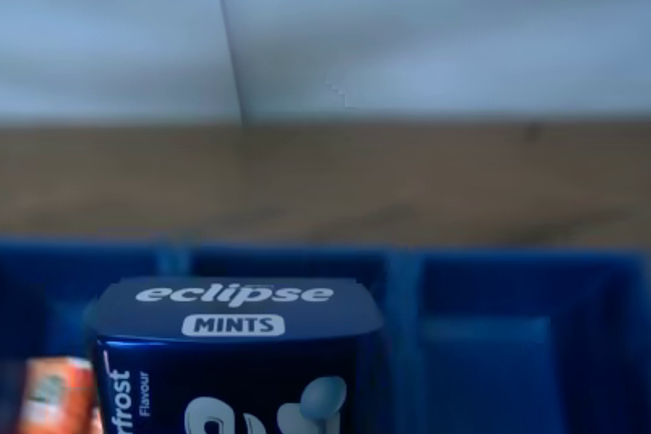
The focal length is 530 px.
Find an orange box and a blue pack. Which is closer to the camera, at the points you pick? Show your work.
Orange box: at (60, 425), depth ≈ 26.3 cm
Blue pack: at (229, 352), depth ≈ 5.7 cm
Comparison: 5.7 < 26.3
Answer: blue pack
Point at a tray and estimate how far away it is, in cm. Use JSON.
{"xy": [523, 382], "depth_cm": 27.6}
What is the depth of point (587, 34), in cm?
24.8
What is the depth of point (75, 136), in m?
0.358
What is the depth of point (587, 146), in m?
0.325
